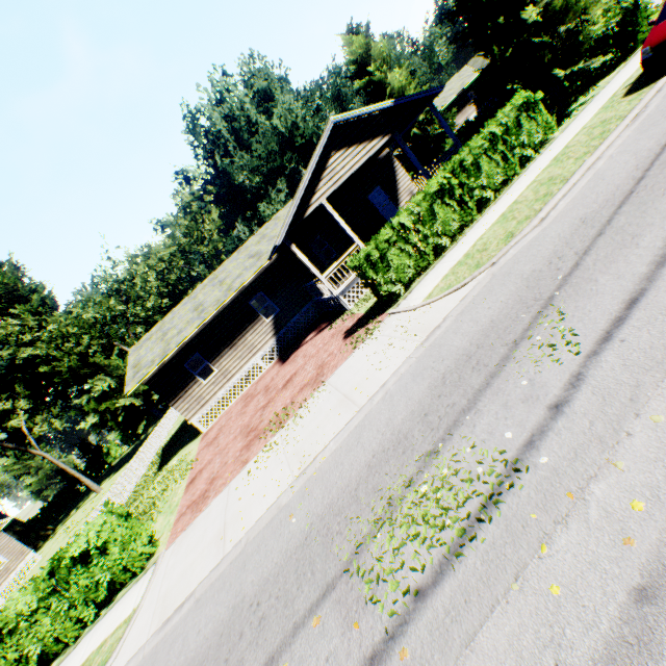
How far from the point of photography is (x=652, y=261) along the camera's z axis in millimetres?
4648

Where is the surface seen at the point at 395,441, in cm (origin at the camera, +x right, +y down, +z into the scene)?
(109, 188, 577)

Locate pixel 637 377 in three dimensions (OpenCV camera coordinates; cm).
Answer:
(329, 48, 360)

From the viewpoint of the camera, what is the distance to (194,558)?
7.93m

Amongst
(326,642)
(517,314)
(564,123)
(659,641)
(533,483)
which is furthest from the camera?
(564,123)

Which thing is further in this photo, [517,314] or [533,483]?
[517,314]

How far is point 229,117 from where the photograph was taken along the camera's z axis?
52375mm

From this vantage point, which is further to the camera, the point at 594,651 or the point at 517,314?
the point at 517,314

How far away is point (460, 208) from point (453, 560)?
479 inches

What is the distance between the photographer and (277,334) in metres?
19.9

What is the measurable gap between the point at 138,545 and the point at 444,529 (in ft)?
32.9

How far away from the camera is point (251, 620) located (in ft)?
16.5

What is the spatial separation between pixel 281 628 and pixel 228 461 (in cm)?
796

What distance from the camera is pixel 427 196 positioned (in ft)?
37.9

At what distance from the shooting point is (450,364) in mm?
6328

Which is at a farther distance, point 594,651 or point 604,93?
point 604,93

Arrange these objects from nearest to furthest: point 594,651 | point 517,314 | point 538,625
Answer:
point 594,651, point 538,625, point 517,314

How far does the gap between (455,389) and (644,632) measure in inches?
140

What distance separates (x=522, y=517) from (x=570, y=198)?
7873mm

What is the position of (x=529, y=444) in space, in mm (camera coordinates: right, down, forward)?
(2310, 1318, 3922)

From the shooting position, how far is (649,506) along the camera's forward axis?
8.97ft

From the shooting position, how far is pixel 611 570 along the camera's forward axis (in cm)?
261

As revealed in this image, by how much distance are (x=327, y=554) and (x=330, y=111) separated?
62.2 meters
